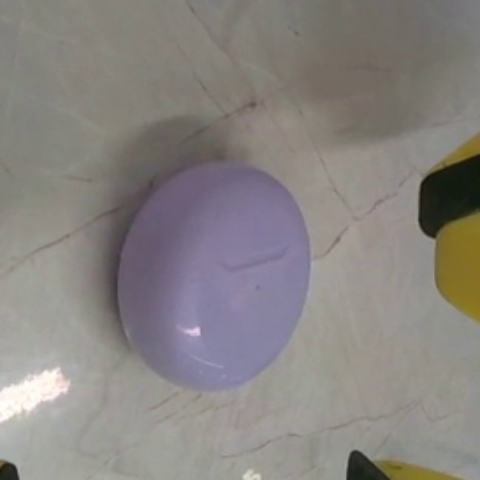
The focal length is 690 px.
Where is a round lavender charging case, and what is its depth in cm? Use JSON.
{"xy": [215, 261], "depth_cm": 13.7}
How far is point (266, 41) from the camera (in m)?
0.166
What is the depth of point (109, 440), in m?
0.150
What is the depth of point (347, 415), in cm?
21.7
